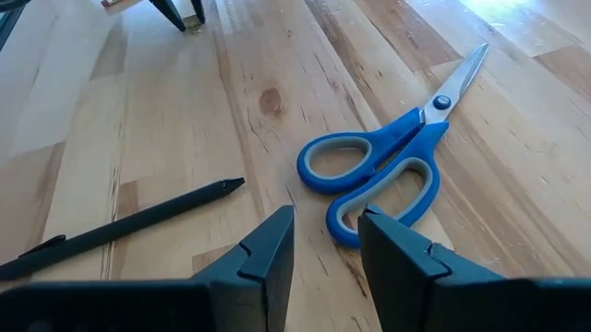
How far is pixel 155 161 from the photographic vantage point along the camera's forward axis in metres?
0.200

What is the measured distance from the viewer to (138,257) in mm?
161

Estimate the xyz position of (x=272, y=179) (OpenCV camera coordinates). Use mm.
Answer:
(-18, 7, 183)

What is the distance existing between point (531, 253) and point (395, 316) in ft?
0.368

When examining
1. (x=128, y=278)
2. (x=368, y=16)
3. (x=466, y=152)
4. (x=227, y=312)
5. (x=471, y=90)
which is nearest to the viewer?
(x=227, y=312)

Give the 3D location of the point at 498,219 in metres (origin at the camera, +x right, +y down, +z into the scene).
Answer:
(0.102, 0.027, 0.155)

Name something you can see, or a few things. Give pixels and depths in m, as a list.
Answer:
- blue scissors (392, 166): 0.170 m

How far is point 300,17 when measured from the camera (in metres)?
0.288

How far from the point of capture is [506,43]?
236mm

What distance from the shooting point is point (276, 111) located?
217 millimetres

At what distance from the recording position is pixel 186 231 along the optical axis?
0.168 meters

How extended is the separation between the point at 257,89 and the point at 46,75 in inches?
8.12

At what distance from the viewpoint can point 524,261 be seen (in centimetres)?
14.2

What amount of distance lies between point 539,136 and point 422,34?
0.412 ft

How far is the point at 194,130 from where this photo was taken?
0.701 ft

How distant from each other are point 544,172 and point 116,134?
280 mm

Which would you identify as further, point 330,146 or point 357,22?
point 357,22

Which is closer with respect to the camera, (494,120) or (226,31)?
(494,120)
